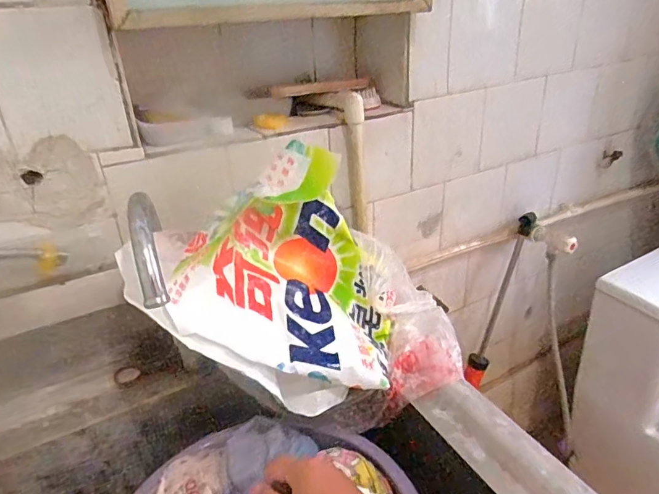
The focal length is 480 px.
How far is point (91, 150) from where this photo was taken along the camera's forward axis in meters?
0.56

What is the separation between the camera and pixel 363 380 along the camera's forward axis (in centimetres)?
53.5

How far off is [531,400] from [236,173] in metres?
0.93

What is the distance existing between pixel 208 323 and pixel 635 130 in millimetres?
932

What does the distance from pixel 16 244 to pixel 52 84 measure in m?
0.18

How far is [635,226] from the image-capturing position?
1120mm

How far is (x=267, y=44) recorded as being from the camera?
0.71 meters

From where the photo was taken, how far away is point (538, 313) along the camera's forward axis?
111.2 cm

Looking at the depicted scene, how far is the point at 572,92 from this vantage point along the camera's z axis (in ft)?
2.81

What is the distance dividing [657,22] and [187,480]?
1087 millimetres

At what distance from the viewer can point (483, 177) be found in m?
0.86

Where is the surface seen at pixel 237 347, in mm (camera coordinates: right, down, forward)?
(-97, 106, 512)

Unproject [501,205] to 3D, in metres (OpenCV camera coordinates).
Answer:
(0.337, -0.081, 0.924)

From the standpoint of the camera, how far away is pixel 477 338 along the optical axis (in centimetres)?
100.5

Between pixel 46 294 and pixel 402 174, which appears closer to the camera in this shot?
pixel 46 294

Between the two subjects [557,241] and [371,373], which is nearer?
[371,373]

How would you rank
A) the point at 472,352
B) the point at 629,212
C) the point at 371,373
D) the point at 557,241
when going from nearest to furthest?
the point at 371,373 → the point at 557,241 → the point at 472,352 → the point at 629,212

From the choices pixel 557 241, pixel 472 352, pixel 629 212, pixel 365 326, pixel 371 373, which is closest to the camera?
pixel 371 373

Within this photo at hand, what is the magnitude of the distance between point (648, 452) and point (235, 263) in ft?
3.02

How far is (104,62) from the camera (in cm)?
52.2

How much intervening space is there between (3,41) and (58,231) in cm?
20.2

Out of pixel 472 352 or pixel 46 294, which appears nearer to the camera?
pixel 46 294

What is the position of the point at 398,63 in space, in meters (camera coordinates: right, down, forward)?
(0.102, -0.268, 0.698)
